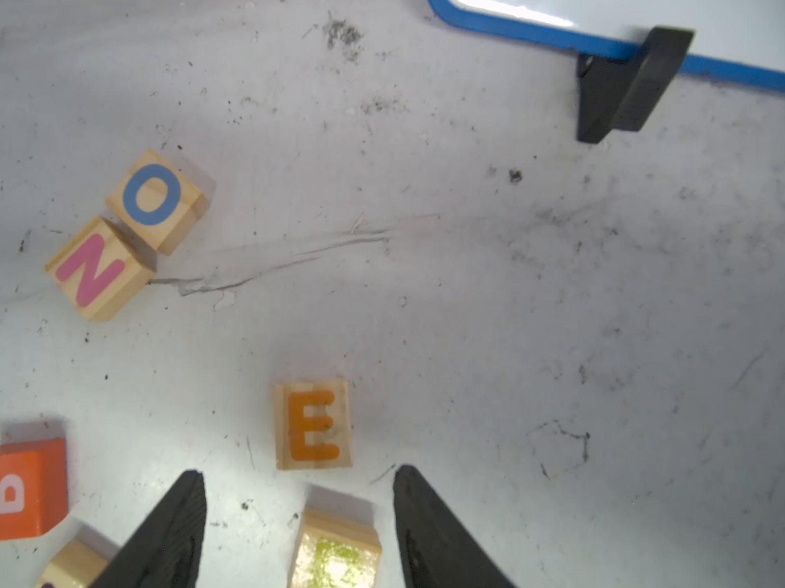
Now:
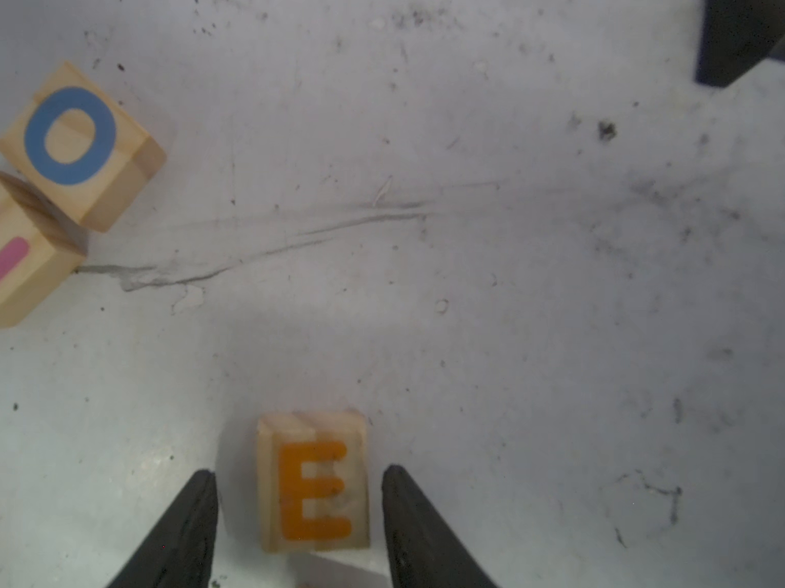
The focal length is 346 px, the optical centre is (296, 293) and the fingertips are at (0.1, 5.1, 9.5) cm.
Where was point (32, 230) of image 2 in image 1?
[126, 255]
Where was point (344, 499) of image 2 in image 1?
[334, 431]
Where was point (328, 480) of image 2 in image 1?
[322, 418]
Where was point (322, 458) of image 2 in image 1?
[318, 403]
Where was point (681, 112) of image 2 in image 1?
[568, 161]
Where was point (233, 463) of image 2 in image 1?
[256, 415]
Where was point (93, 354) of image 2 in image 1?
[159, 339]
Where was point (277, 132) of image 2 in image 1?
[284, 186]
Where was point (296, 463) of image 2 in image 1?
[299, 406]
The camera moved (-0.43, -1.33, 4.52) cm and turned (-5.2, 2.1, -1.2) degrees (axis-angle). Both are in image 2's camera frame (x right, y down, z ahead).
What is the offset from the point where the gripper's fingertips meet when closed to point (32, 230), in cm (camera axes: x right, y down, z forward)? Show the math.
Same point in image 1: (126, 255)
Lens distortion: small
Without the rotation = (126, 255) rotated by (5.2, -2.1, 1.2) degrees = (108, 218)
Shift in x = 108 − 32 = 76 px
Pixels from centre = 108 − 296 = -188 px
Depth = (focal length × move right − pixels from centre × move ahead) ÷ shift = (346 × (-0.43) − (-188) × 4.52) ÷ 76 = (-148.78 − (-849.76)) ÷ 76 = 700.98 ÷ 76 = 9.2 cm
Right of the camera = (x − centre x) × depth ÷ focal length = (32 − 296) × 9.2 ÷ 346 = -7.0 cm
Down from the camera = (y − centre y) × depth ÷ focal length = (230 − 293) × 9.2 ÷ 346 = -1.7 cm
Offset = (right, down, depth) − fingertips = (-7.0, -1.7, 9.2) − (0.1, 5.1, 9.5) = (-7.1, -6.8, -0.3) cm
Between the fingers? no
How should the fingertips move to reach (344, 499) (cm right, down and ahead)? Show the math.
Same point in image 1: (334, 431)
Lens distortion: small
Without the rotation = (334, 431) rotated by (5.2, -2.1, 1.2) degrees = (318, 396)
Shift in y = 396 − 499 = -103 px
Pixels from centre = 396 − 293 = 103 px
Depth = (focal length × move down − pixels from centre × move ahead) ÷ shift = (346 × (-1.33) − 103 × 4.52) ÷ (-103) = (-460.18 − 465.56) ÷ (-103) = -925.74 ÷ (-103) = 9.0 cm
Right of the camera ≈ 1.3 cm
Down from the camera ≈ 5.0 cm
Offset = (right, down, depth) − fingertips = (1.3, 5.0, 9.0) − (0.1, 5.1, 9.5) = (1.2, -0.1, -0.5) cm
Between the fingers? yes
